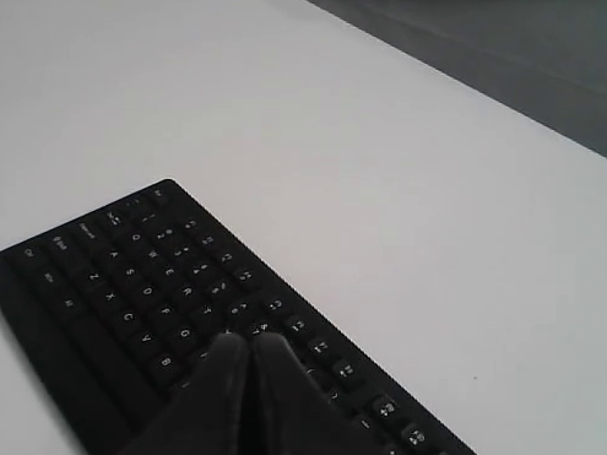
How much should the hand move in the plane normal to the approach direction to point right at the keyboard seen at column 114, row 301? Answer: left 7.2cm / down 8.2cm
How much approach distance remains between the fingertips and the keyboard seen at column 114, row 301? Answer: 21.6cm
